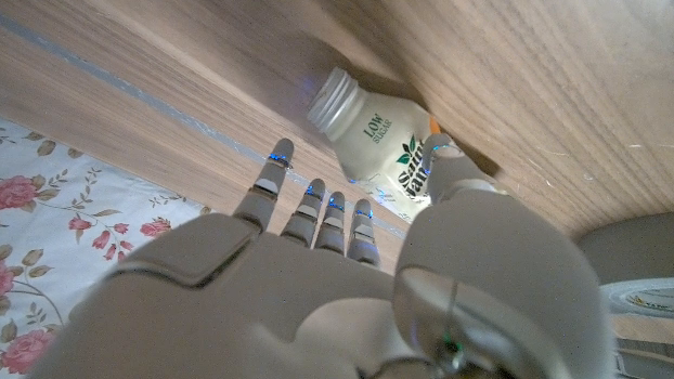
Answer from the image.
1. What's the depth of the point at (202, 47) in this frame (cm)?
About 17.6 centimetres.
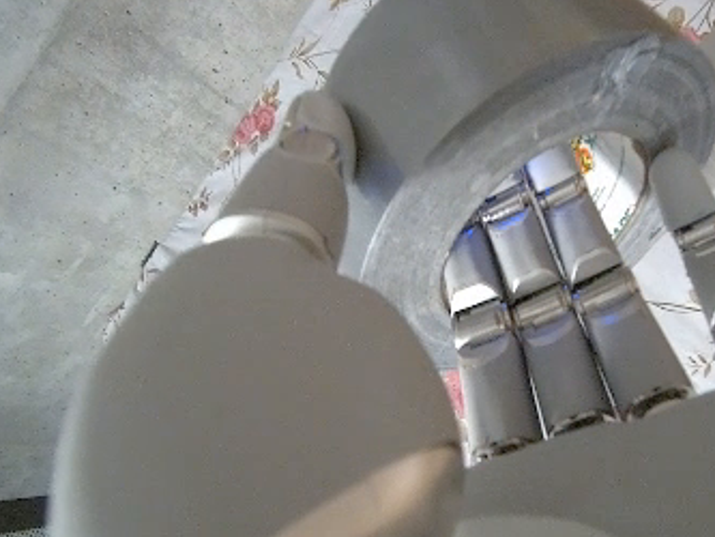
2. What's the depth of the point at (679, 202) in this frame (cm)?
About 10.3 centimetres.
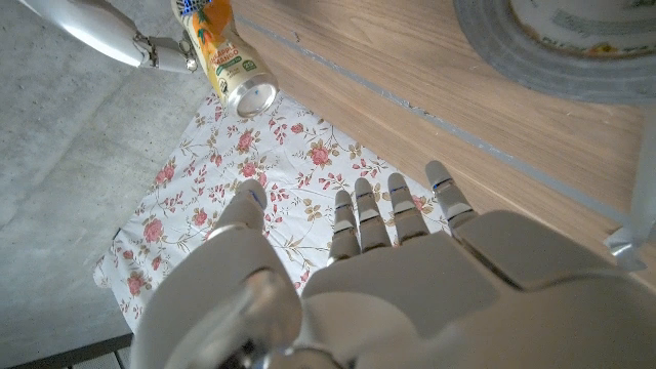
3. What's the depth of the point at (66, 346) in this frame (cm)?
About 112.7 centimetres.
